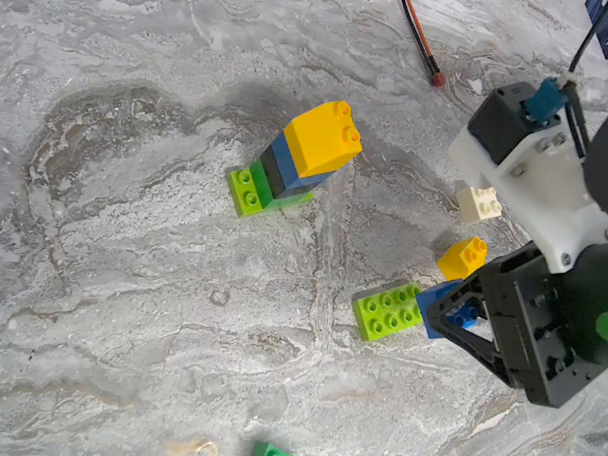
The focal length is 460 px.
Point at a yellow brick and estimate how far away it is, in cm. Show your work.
Location: (324, 140)
Endpoints: (290, 151), (355, 128)
Size in pixels = √((355 - 290)² + (151 - 128)²) = 69 px
Actual size ≈ 4.1 cm
Depth = focal length · actual size / size in pixels = 460 · 4.1 / 69 = 27.3 cm
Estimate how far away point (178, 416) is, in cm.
28.8
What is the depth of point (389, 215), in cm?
40.1
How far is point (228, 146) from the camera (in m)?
0.346
